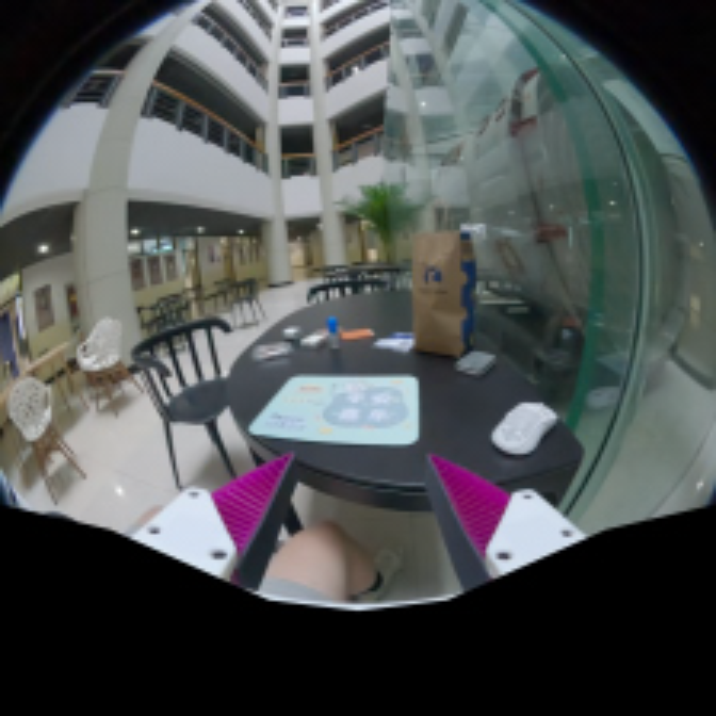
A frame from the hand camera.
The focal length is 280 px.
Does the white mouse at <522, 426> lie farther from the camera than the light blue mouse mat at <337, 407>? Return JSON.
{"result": false}

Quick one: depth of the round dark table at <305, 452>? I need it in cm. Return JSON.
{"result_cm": 35.9}

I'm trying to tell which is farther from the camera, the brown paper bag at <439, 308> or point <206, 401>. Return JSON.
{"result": "point <206, 401>"}

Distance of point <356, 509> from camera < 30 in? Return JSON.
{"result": false}

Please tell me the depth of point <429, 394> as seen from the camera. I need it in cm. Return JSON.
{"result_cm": 47.7}

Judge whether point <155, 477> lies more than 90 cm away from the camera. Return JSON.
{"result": true}

